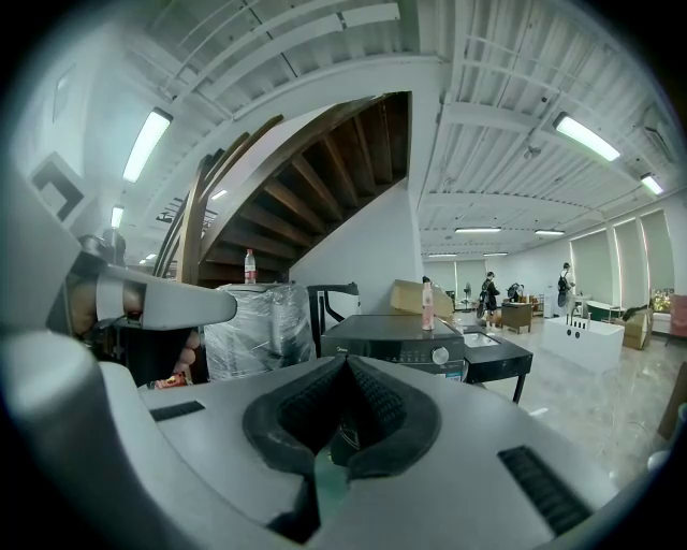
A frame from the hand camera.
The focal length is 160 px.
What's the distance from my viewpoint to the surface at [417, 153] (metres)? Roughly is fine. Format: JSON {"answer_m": 1.3}
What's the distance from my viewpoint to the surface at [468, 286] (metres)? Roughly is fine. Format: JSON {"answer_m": 4.2}
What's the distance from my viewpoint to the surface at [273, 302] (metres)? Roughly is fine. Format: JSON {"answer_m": 0.8}
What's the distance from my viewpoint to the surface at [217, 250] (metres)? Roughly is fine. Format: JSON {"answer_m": 1.3}
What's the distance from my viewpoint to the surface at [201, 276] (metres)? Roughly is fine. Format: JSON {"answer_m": 1.3}
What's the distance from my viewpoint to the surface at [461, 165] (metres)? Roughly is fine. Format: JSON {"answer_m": 1.7}
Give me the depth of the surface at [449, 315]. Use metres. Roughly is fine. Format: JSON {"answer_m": 1.2}
